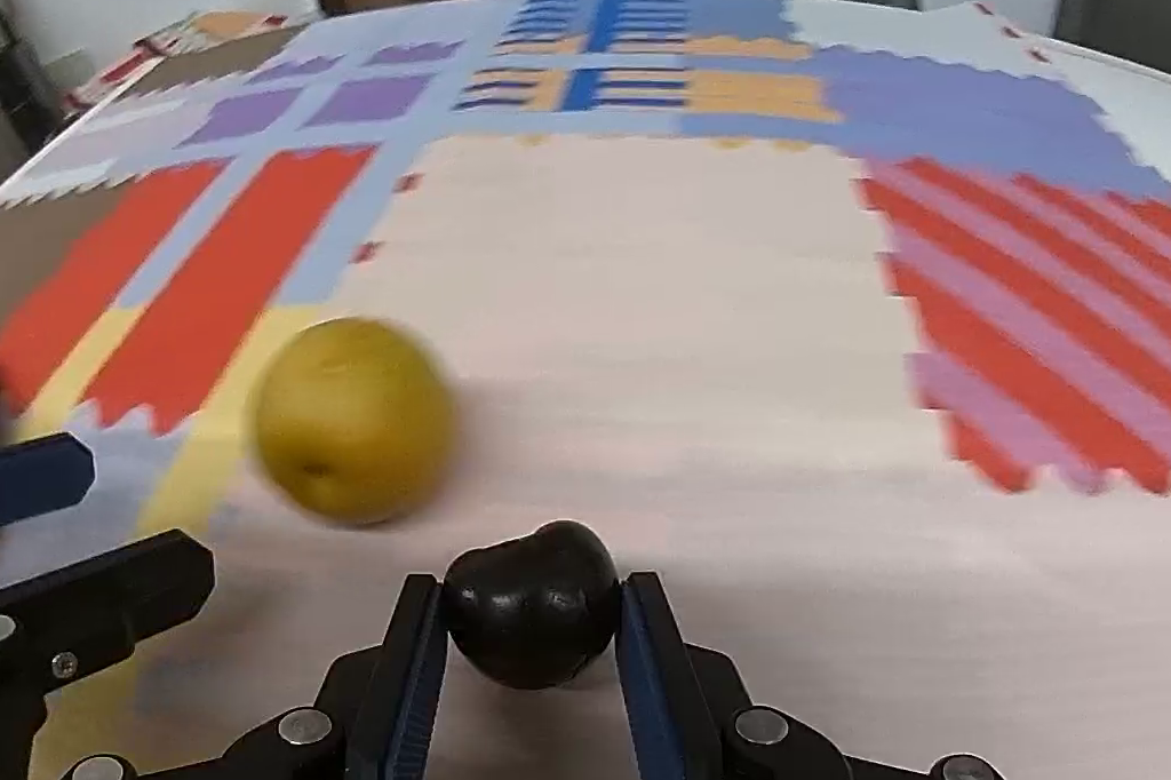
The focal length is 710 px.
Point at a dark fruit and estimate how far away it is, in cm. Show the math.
Pixel: (534, 605)
Edges: (454, 639), (618, 581)
Apparent span = sqrt((618 - 454)^2 + (639 - 581)^2) = 174 px
Actual span: about 2.7 cm
Distance from the camera = focal length * actual span / apparent span = 710 * 2.7 / 174 = 11.0 cm
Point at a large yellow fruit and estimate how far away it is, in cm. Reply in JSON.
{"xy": [350, 408], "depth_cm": 13.9}
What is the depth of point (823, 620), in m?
0.14
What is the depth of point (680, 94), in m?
0.32
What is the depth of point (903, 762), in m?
0.11
